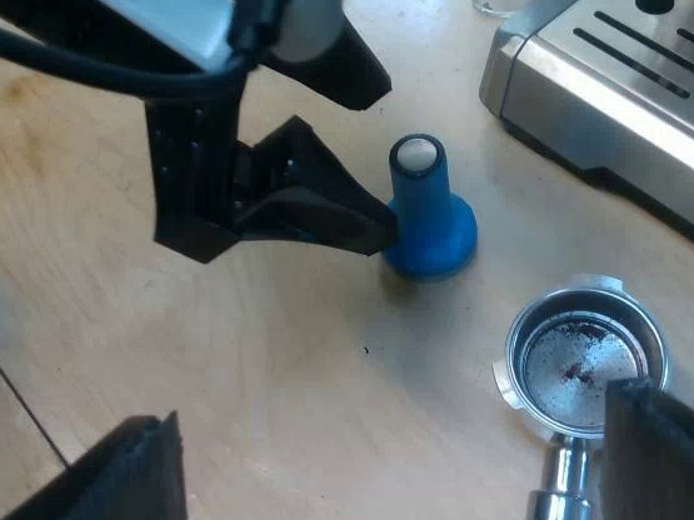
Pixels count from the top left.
Input: Is pixel (369, 384) further away from the camera than pixel (583, 491)? Write 1 for yes and 0 for no.
Output: 1
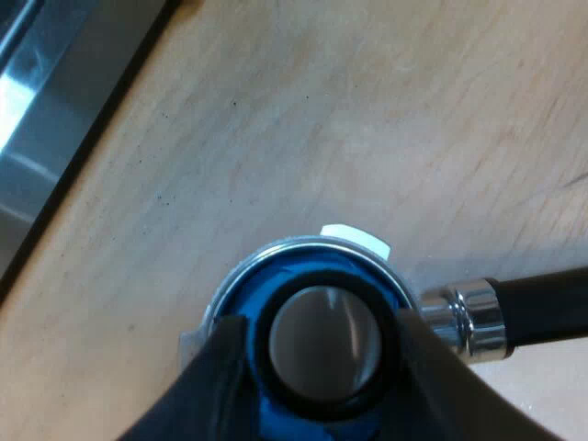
Input: Is pixel (470, 424) further away from the camera than pixel (446, 115)? Write 1 for yes and 0 for no.
Output: 0
